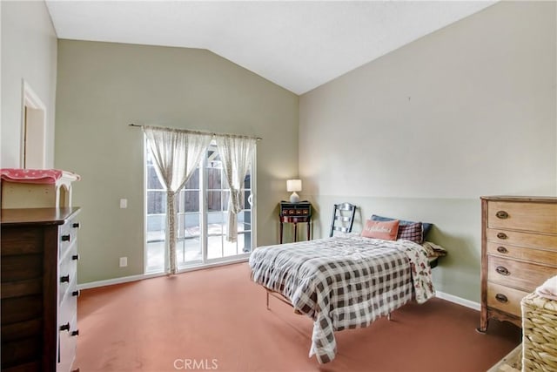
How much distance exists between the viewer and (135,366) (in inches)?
74.6

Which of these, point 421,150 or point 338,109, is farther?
point 338,109

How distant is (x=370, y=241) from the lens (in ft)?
9.96

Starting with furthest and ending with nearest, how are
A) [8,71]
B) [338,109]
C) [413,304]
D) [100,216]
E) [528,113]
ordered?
[338,109] → [100,216] → [413,304] → [528,113] → [8,71]

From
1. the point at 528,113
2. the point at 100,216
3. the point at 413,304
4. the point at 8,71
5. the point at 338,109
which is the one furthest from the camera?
the point at 338,109

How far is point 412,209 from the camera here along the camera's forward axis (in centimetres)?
336

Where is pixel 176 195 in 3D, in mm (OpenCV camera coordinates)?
(-1517, 142, 3889)

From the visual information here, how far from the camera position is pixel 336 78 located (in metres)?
4.42

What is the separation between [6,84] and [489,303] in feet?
13.4

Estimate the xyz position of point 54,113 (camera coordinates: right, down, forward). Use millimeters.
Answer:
(-2724, -878, 3186)

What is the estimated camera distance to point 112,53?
3535 millimetres

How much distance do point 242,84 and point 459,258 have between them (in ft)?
13.2

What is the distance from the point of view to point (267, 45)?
12.5ft

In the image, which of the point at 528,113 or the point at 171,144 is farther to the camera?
the point at 171,144

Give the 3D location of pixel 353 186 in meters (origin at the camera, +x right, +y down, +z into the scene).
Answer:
(1.18, 0.00, 4.12)

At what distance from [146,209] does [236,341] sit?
243cm

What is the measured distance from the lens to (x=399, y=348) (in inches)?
82.4

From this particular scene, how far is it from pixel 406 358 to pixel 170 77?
4.34m

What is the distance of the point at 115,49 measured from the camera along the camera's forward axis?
11.6 ft

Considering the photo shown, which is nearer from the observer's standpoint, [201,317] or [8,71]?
[8,71]

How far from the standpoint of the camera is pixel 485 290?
7.45ft

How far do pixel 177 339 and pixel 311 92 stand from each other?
435cm

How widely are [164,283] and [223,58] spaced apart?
357 centimetres
